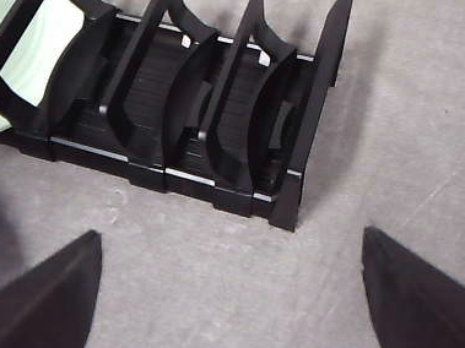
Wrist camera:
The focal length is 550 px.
(1) What's the sideways correction so the jaws line up with the black rack at (185, 109) (millimeters)? Return JSON. Count left as positive.
Solution: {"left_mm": 28}
(2) How much more must the gripper move forward for its fingers to be level with the black rack at (185, 109) (millimeters)? Return JSON.
Solution: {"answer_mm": 227}
